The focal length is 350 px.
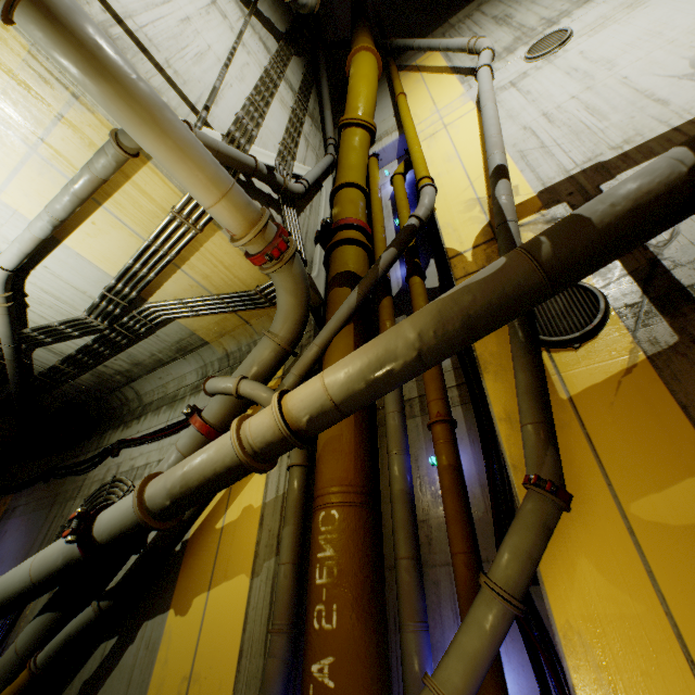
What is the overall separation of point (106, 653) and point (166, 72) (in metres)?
7.67

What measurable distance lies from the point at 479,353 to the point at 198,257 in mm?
4234

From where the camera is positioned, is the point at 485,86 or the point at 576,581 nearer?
the point at 576,581

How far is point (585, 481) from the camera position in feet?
8.94

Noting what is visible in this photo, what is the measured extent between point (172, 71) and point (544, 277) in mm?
5552

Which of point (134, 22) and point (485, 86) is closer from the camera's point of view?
point (134, 22)

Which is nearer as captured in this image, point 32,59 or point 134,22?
point 32,59

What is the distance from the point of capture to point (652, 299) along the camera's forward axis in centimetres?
319

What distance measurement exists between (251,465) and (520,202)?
481 centimetres

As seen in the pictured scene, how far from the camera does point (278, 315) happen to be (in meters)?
5.11

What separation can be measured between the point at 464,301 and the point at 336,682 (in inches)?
124

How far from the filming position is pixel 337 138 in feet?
35.5

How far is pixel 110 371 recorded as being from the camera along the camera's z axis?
7605 mm

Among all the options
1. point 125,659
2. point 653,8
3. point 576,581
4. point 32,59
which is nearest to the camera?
point 576,581

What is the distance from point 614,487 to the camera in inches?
103

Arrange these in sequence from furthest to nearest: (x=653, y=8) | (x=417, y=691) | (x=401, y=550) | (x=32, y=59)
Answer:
(x=653, y=8) → (x=32, y=59) → (x=401, y=550) → (x=417, y=691)

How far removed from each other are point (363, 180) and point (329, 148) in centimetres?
185

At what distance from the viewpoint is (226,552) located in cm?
430

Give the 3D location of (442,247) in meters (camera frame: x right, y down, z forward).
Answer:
(1.58, -1.67, 5.77)

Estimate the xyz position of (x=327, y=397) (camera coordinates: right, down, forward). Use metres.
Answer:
(-0.18, 0.45, 3.13)

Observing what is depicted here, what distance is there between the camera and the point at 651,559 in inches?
90.8

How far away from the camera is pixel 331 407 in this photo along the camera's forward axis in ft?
10.3

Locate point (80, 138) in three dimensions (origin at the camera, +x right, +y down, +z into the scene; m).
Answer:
(-3.07, -2.41, 4.00)
